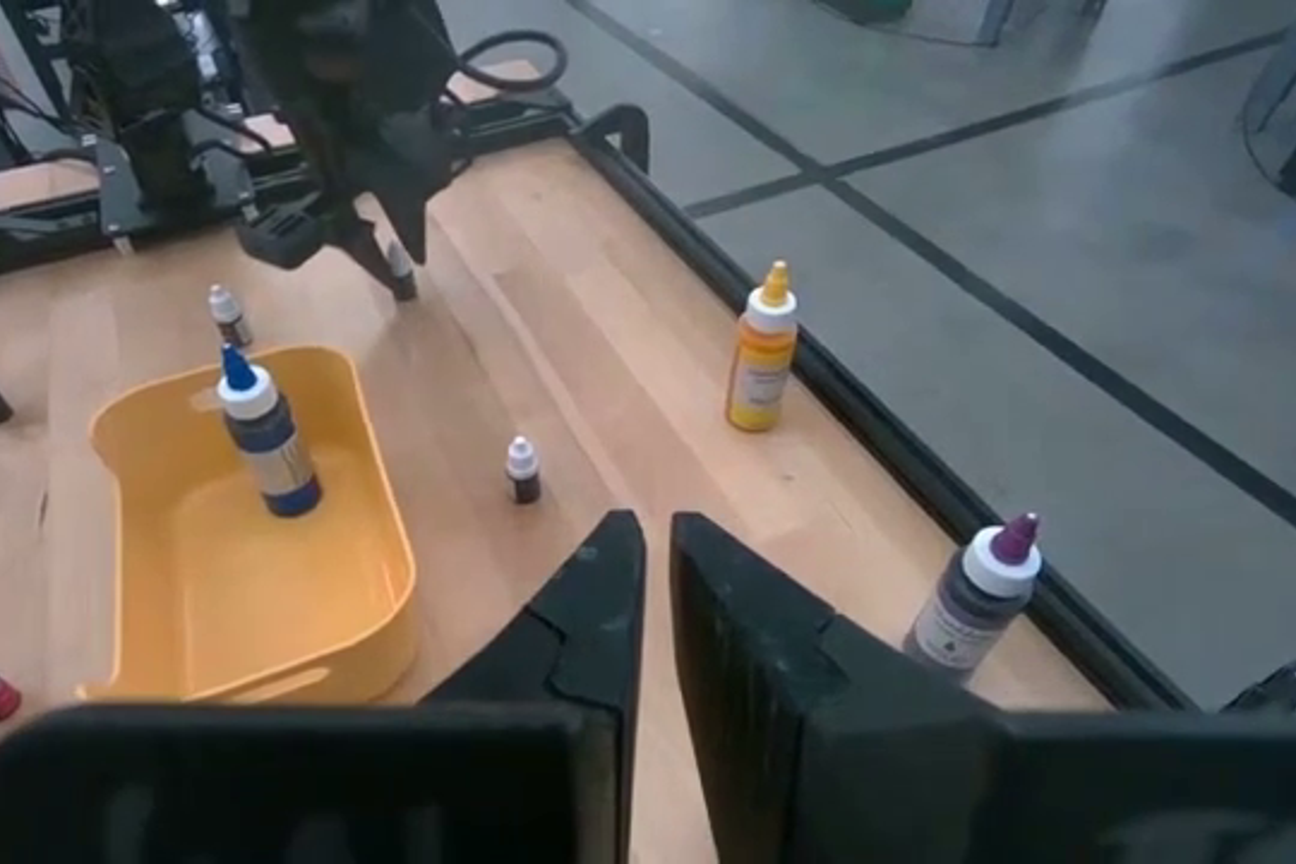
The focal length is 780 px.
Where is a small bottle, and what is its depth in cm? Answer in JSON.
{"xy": [982, 596], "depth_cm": 33.3}
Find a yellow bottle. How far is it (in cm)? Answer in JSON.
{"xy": [769, 322], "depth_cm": 44.9}
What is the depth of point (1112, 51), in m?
2.897
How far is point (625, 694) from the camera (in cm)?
6.4
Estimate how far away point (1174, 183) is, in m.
2.232
